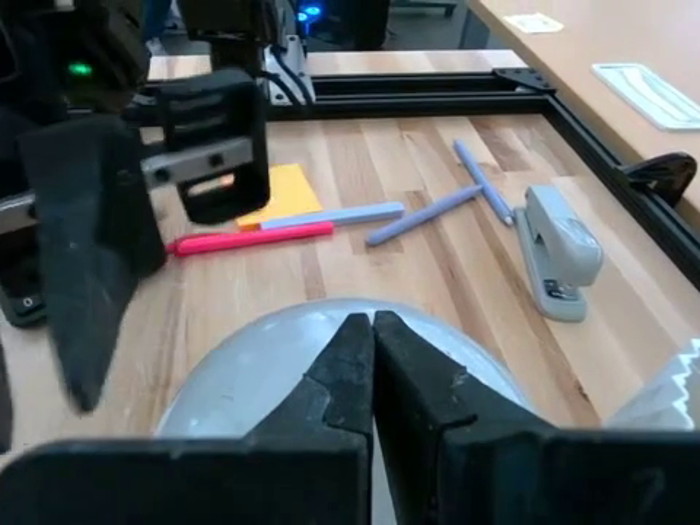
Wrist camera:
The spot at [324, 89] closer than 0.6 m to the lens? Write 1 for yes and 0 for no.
1
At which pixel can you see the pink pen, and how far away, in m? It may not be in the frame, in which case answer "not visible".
[250, 238], 0.322 m
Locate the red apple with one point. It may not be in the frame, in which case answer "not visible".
not visible
